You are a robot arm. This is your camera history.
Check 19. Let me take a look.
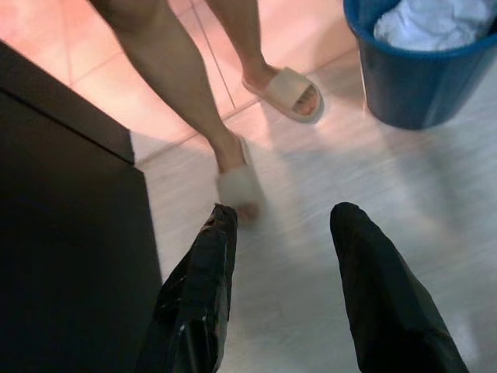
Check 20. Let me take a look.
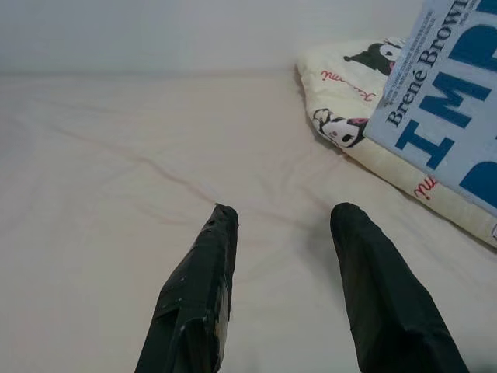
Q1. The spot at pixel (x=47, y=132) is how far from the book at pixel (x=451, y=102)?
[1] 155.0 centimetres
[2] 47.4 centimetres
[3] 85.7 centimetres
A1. 3

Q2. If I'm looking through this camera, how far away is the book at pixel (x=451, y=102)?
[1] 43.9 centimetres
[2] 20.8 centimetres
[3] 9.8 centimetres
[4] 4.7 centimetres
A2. 2

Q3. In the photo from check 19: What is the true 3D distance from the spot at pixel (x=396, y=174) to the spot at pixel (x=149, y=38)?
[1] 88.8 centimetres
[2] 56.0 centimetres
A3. 2

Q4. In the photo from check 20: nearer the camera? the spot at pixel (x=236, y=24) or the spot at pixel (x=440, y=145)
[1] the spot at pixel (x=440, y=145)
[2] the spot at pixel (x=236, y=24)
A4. 1

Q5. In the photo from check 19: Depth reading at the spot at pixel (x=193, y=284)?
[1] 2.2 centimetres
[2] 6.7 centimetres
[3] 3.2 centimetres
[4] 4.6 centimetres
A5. 2

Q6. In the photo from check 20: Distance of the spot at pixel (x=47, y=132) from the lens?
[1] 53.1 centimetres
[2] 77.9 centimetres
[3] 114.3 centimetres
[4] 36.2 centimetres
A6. 2

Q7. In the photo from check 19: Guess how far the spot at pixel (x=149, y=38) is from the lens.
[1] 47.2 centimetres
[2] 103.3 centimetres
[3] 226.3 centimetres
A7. 1

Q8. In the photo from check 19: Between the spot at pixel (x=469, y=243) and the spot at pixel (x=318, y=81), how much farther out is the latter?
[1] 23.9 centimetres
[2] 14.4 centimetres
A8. 1

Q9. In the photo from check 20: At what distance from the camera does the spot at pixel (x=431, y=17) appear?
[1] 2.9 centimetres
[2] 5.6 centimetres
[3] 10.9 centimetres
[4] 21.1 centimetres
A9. 4

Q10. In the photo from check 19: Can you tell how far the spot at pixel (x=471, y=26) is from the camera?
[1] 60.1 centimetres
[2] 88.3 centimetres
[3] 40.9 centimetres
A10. 1

